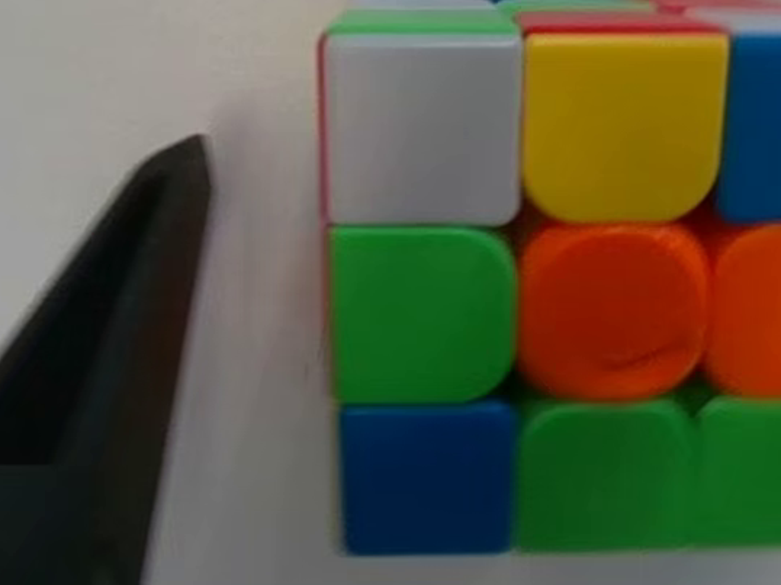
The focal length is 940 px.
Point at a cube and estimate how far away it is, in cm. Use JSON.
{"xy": [426, 456], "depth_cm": 9.5}
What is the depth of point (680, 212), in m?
0.09
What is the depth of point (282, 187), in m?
0.15
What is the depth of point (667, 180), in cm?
8.6
